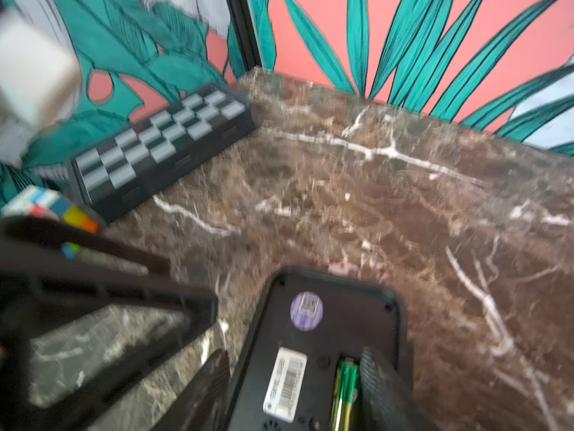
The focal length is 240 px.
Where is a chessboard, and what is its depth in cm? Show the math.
Location: (122, 171)
Endpoints: (80, 197), (242, 99)
Apparent span = √((242 - 80)² + (197 - 99)²) = 189 px
Actual span ≈ 23.7 cm
Depth = focal length × actual span / apparent span = 240 × 23.7 / 189 = 30.1 cm
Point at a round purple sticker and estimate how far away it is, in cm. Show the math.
Location: (306, 306)
Endpoints: (290, 311), (323, 311)
Apparent span = 323 - 290 = 33 px
Actual span ≈ 2.3 cm
Depth = focal length × actual span / apparent span = 240 × 2.3 / 33 = 16.7 cm
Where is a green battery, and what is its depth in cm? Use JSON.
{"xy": [344, 406], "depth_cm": 13.5}
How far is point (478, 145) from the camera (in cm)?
28.0
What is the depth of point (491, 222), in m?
0.223
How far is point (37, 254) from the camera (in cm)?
7.0
